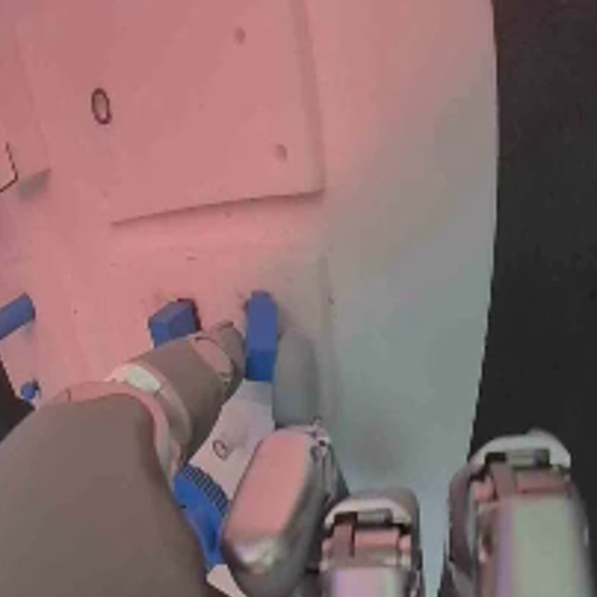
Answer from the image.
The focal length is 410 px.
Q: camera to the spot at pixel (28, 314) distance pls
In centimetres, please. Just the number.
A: 23.0
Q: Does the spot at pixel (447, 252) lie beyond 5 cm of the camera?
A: Yes
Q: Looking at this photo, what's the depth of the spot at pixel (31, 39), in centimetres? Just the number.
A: 16.4
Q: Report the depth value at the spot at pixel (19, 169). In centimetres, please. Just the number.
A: 17.9
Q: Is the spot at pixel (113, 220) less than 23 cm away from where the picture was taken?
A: Yes
